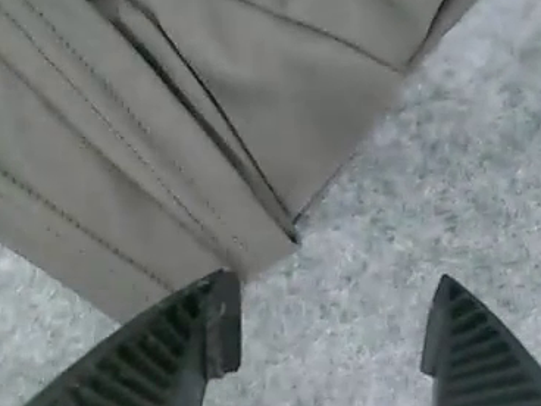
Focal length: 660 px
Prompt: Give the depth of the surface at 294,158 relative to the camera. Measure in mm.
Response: 207 mm

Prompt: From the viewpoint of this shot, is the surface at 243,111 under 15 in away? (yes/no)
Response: yes

